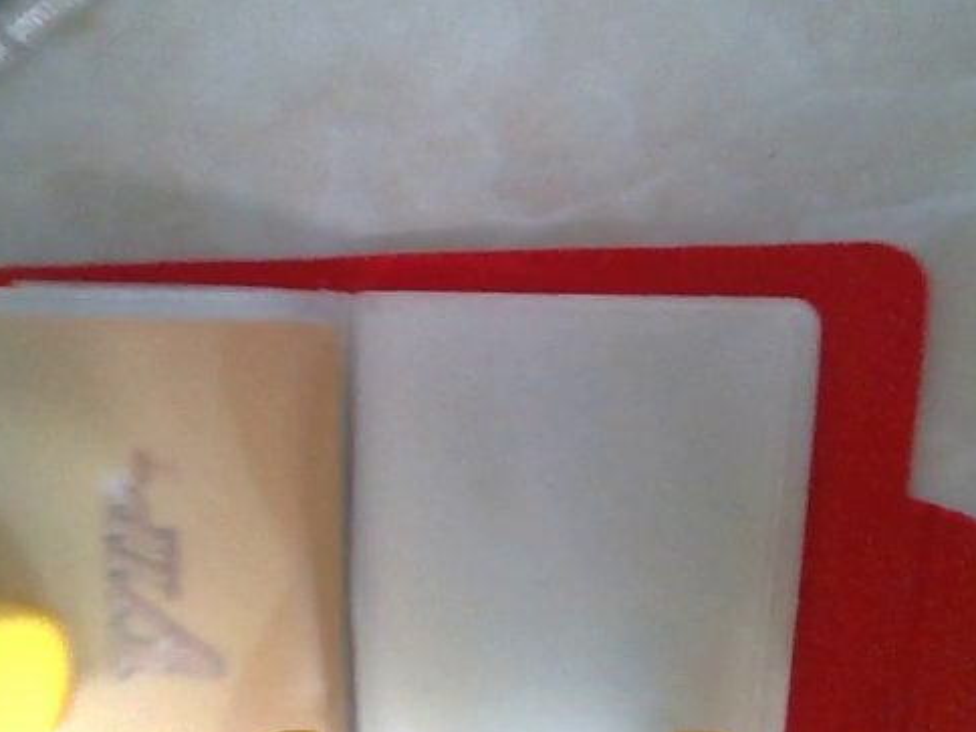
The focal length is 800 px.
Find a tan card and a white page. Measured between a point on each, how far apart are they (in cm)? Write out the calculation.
Tan card: at (132, 545), depth ≈ 11.6 cm
White page: at (575, 585), depth ≈ 10.3 cm
Gap in the image plane ≈ 6.4 cm
Depth gap = 11.6 - 10.3 = 1.3 cm
Distance = √(gap in the image plane² + depth gap²) = √(6.4² + 1.3²) = 6.5 cm
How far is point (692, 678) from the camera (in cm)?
10.0
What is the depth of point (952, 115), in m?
0.088
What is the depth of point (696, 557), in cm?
9.8
